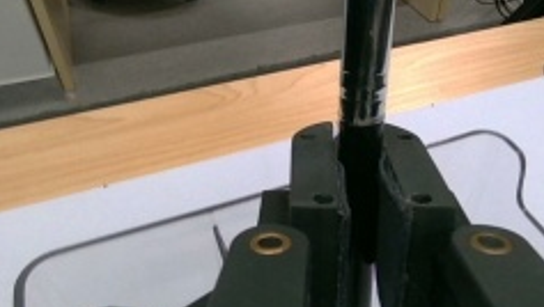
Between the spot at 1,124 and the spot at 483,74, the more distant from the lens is the spot at 1,124.
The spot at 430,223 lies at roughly eight centimetres from the camera.
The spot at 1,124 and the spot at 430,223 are one hundred thirty-eight centimetres apart.
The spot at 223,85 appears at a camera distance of thirty-seven centimetres.
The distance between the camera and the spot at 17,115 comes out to one hundred twenty-nine centimetres.
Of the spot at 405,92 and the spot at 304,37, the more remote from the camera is the spot at 304,37.
